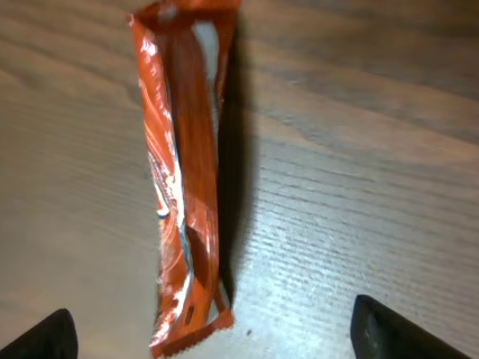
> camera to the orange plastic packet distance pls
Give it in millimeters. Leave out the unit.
137
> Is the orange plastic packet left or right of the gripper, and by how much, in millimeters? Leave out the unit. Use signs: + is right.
-8
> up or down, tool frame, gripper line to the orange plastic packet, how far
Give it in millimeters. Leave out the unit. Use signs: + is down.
-73
